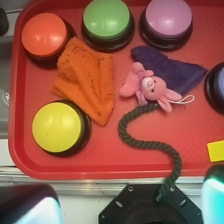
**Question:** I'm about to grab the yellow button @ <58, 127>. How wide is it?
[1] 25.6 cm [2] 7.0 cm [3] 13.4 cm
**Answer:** 2

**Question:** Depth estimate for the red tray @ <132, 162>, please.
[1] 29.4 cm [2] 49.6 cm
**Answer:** 1

